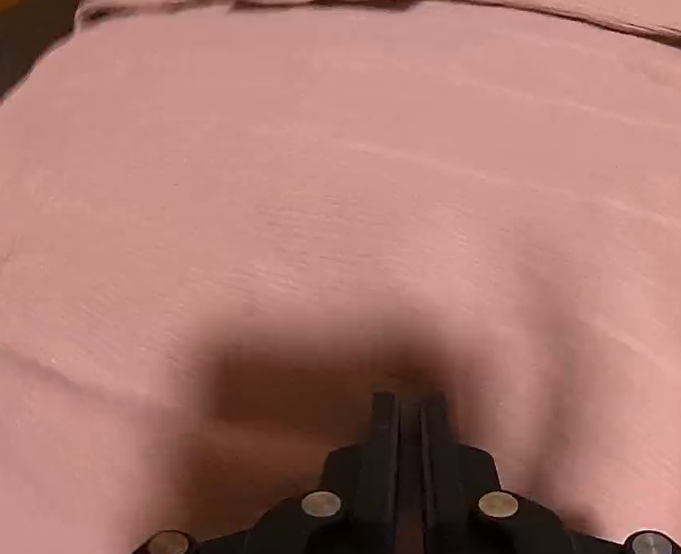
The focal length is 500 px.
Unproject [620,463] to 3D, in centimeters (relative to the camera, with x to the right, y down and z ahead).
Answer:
(6.9, 4.8, 10.4)

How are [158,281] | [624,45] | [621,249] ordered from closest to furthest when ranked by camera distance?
[621,249]
[158,281]
[624,45]

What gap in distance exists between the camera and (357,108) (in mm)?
207

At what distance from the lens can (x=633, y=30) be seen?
21.0cm

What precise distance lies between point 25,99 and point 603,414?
421mm

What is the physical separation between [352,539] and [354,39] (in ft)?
0.792

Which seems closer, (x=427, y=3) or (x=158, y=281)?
(x=158, y=281)

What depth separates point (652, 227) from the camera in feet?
0.471

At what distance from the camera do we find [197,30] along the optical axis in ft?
0.969

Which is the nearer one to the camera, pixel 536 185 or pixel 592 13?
pixel 536 185

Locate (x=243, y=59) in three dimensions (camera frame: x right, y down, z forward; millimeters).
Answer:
(-57, -120, 254)

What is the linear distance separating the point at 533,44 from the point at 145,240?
205mm

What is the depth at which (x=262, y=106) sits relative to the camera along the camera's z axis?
22.1cm

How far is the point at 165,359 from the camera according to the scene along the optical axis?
0.153 m

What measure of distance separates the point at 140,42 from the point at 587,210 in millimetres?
316

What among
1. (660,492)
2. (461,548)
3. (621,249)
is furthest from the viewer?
(621,249)

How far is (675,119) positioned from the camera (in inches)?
6.72

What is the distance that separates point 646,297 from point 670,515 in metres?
0.067

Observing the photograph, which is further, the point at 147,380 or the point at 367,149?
the point at 367,149

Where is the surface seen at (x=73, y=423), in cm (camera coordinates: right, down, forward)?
(-9.3, 4.9, 14.7)

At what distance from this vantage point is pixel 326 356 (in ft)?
0.468

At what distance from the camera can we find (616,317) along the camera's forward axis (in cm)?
12.8

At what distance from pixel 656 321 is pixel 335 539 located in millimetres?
112
